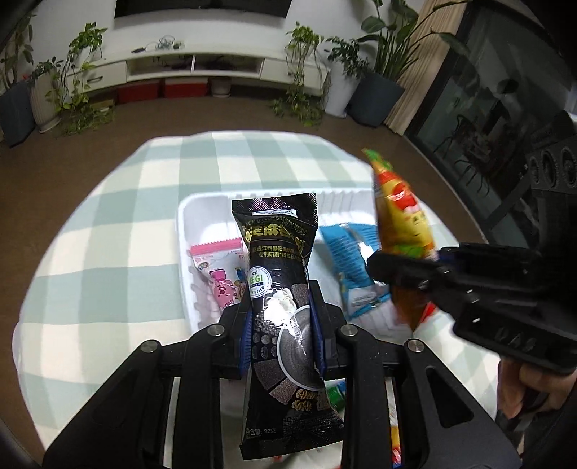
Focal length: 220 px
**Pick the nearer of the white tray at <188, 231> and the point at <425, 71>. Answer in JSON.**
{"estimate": "white tray at <188, 231>"}

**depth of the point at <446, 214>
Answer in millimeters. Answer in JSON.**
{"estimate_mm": 1409}

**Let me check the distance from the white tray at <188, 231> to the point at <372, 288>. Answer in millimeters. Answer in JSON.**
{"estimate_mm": 181}

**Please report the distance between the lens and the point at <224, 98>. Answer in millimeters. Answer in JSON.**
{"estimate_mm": 1417}

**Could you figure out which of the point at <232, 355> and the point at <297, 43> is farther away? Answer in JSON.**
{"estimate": "point at <297, 43>"}

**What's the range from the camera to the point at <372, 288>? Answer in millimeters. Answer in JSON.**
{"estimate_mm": 195}

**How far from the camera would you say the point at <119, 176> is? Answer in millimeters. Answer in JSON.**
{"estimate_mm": 227}

